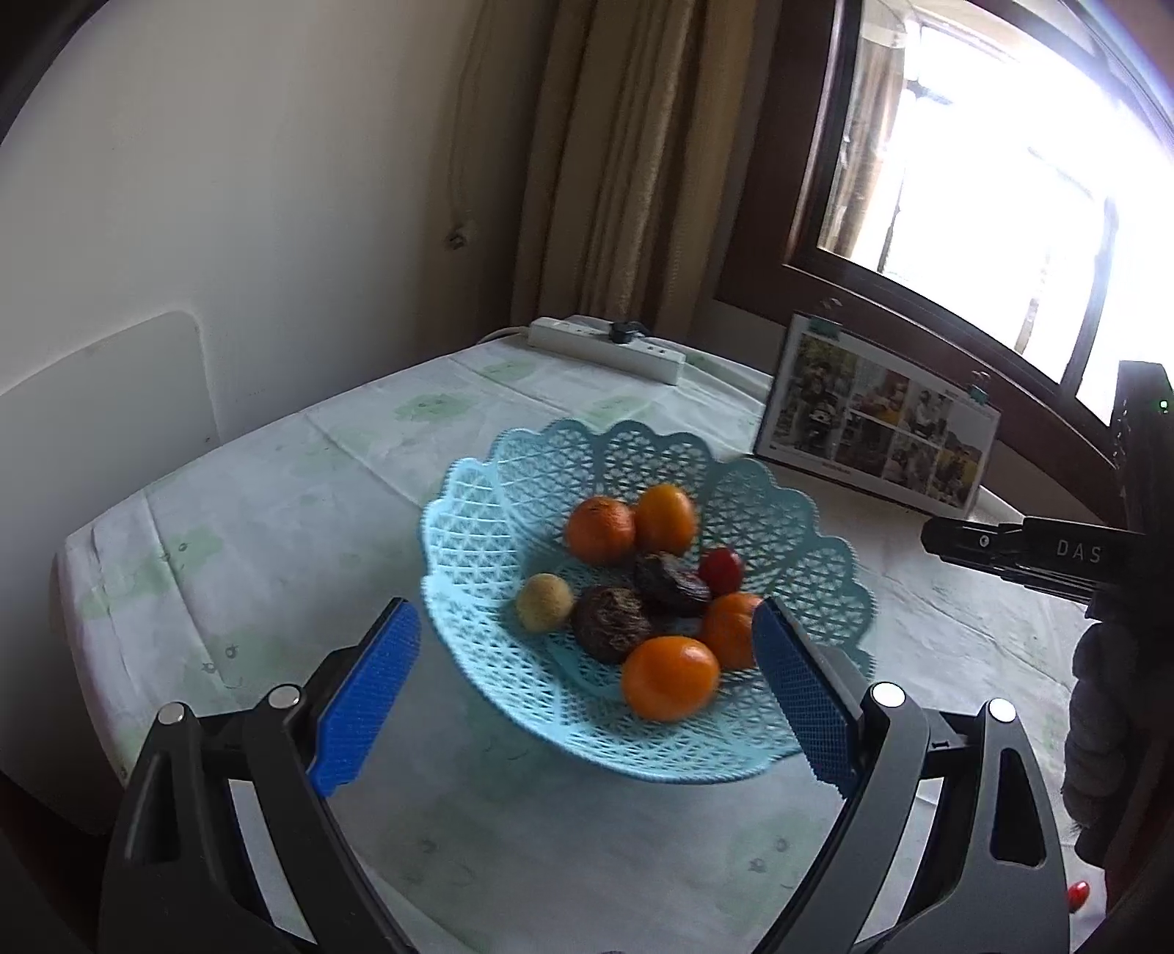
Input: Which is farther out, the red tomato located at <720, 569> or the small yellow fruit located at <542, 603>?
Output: the red tomato
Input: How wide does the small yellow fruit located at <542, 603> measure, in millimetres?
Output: around 25 mm
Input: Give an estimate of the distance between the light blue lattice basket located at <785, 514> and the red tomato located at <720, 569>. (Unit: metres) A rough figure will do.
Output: around 0.06 m
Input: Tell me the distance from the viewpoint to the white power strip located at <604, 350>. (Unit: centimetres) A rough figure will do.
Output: around 51 cm
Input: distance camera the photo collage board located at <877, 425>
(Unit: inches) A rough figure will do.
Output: around 15 in
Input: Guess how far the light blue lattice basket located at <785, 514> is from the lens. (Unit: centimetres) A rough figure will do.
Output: around 25 cm
